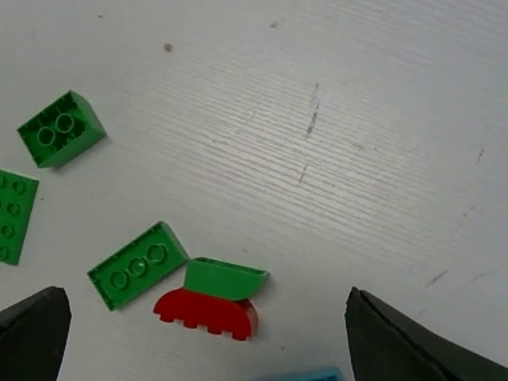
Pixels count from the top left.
Question: Find the green lego at [156, 253] in the image. Is the green brick at [67, 127] to the right or left of it?
Answer: left

Question: Image-space vertical direction needed to move the green lego at [156, 253] onto the green brick at [67, 127]: up or down?
Answer: up

Question: Does moving the gripper forward 0.1 metres result in the fingertips passing the green lego at [156, 253]?
Answer: no

Question: So if the arm pushes the gripper 0.33 metres forward, do the fingertips end up past the green brick at [67, 127] or not?
Answer: yes

